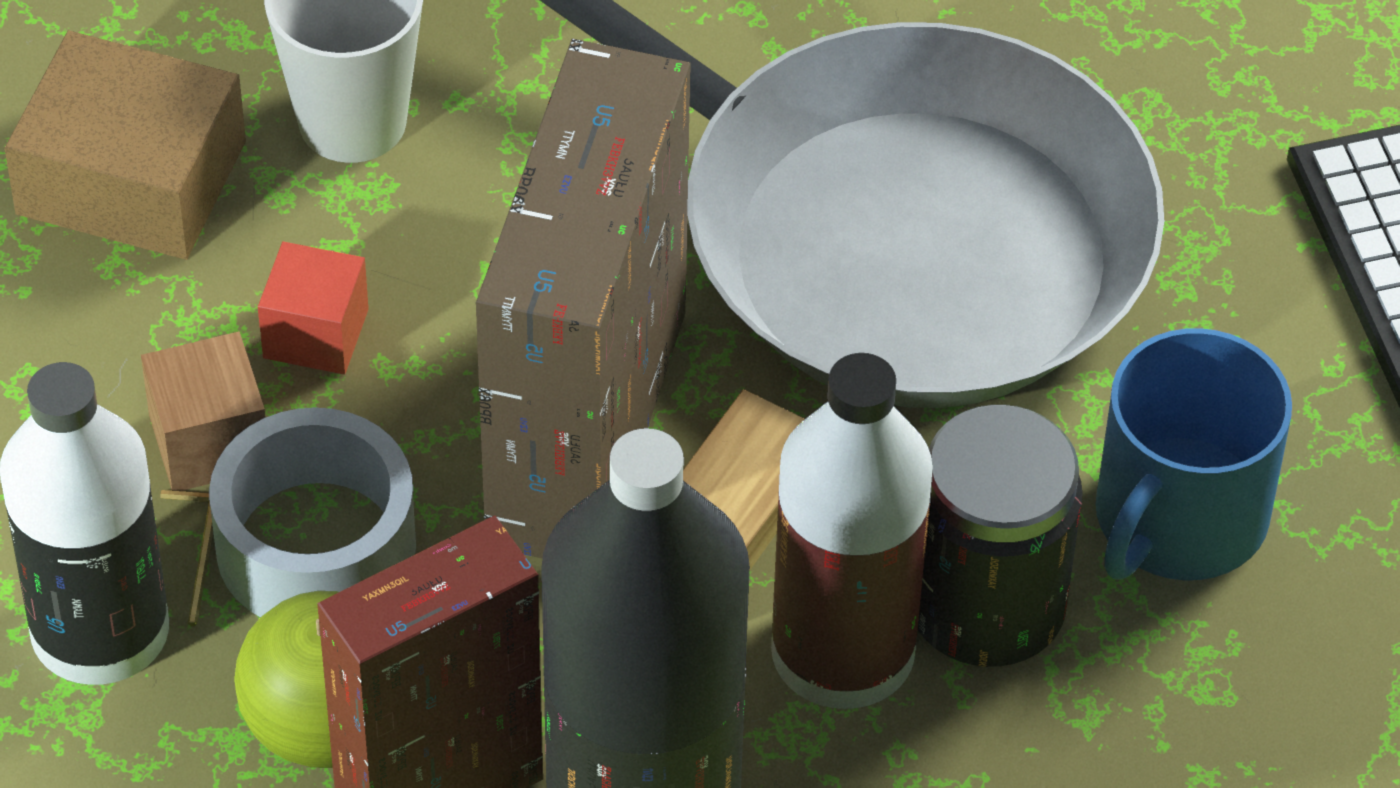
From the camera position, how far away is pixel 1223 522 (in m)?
2.165

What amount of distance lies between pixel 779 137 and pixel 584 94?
0.791 feet

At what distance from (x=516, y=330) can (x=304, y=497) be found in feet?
0.693

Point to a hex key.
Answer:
[203, 550]

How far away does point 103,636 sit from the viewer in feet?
6.969

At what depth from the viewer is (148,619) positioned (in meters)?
2.137

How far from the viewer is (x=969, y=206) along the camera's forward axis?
2.333 meters

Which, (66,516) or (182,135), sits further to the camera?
(182,135)

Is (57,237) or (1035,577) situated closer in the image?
(1035,577)

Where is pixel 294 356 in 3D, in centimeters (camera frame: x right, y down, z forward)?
(-20.2, -1.9, 226.5)

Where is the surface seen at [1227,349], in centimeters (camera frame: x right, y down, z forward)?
(25.4, -2.1, 218.4)

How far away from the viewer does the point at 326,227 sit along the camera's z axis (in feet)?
7.625

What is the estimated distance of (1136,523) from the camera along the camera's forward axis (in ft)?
7.005

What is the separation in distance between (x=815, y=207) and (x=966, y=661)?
289mm

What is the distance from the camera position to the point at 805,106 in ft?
7.717

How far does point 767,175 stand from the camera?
2344 millimetres

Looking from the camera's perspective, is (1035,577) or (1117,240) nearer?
(1035,577)

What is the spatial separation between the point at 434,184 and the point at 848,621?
15.20 inches
